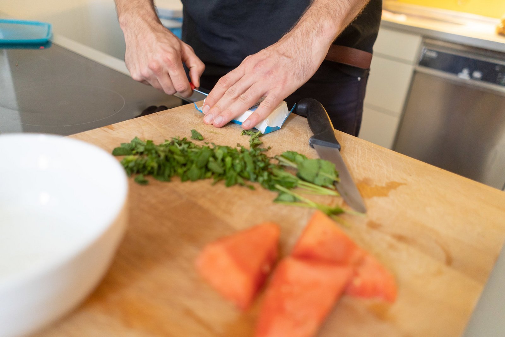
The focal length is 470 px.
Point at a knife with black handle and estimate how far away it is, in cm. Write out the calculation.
Location: (329, 149)
Endpoints: (304, 98), (360, 212)
Apparent span = √((360 - 304)² + (212 - 98)²) = 127 px
True span ≈ 21.6 cm
Distance = focal length × true span / apparent span = 470 × 21.6 / 127 = 79.9 cm
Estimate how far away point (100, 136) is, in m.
0.785
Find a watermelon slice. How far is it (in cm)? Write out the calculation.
Location: (345, 254)
Endpoints: (305, 228), (395, 297)
Apparent span = √((395 - 305)² + (297 - 228)²) = 113 px
True span ≈ 13.7 cm
Distance = focal length × true span / apparent span = 470 × 13.7 / 113 = 57.0 cm
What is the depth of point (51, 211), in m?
0.567
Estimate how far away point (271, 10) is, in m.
1.069
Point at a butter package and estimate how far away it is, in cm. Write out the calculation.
Location: (268, 121)
Endpoints: (194, 106), (286, 118)
Apparent span = √((286 - 194)² + (118 - 106)²) = 93 px
True span ≈ 17.0 cm
Distance = focal length × true span / apparent span = 470 × 17.0 / 93 = 85.9 cm
